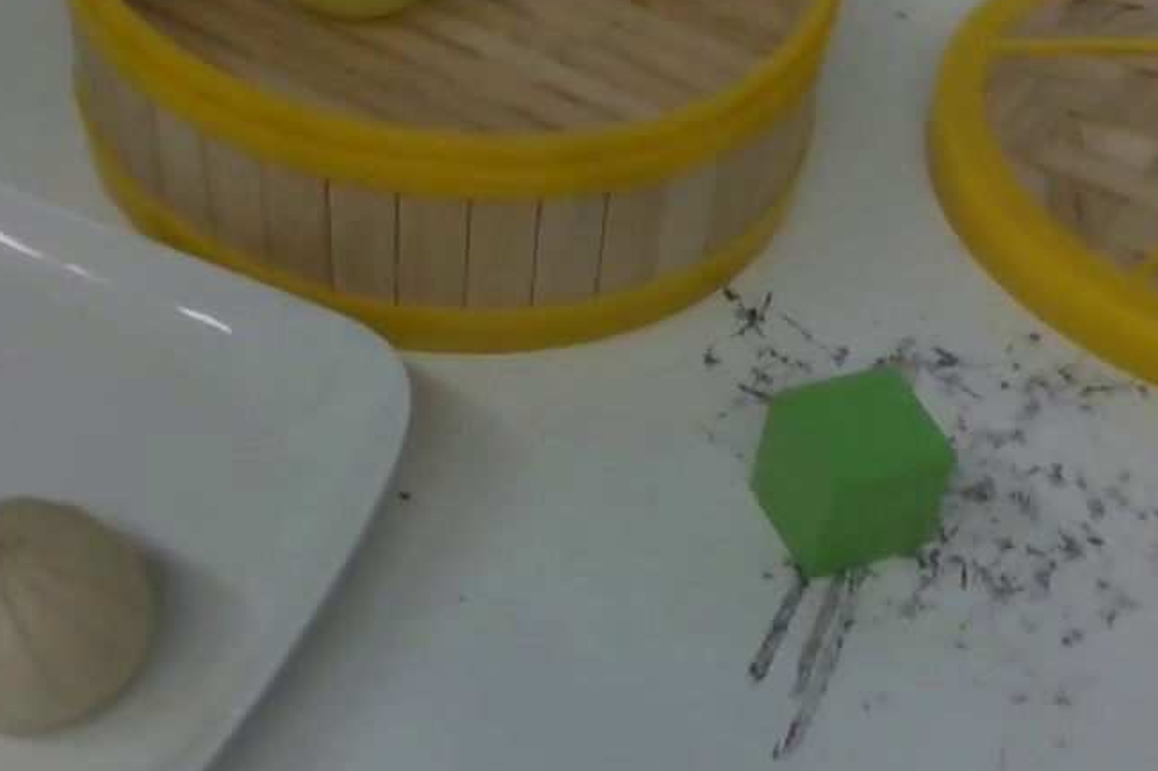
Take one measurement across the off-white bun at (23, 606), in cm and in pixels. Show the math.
Actual span ≈ 5.0 cm
Opposite edges: (23, 497), (23, 734)
Span in pixels = 734 - 497 = 237 px
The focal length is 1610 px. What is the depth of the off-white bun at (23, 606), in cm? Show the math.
Distance from the camera = focal length · actual span / span in pixels = 1610 · 5.0 / 237 = 34.0 cm
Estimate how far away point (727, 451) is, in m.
0.43
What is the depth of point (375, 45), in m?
0.48
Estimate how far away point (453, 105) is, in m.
0.47
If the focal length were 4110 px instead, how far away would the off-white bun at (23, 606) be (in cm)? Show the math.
Distance from the camera = focal length · actual span / span in pixels = 4110 · 5.0 / 237 = 86.7 cm
